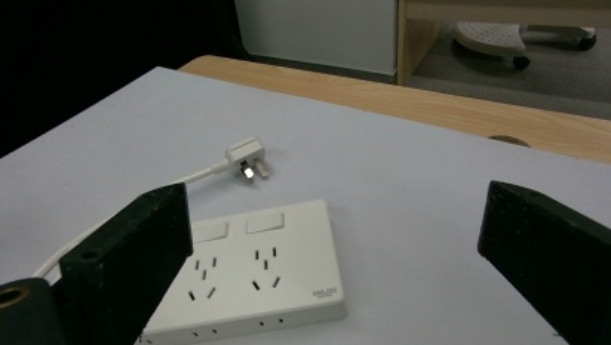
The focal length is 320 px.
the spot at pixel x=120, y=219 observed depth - 7.3 cm.
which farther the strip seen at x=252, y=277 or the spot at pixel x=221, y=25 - The spot at pixel x=221, y=25.
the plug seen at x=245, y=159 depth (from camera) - 30.6 cm.
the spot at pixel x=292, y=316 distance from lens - 20.1 cm.
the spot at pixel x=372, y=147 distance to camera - 32.7 cm.
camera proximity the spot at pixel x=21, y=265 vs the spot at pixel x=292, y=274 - The spot at pixel x=292, y=274.
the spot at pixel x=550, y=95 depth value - 126.5 cm.
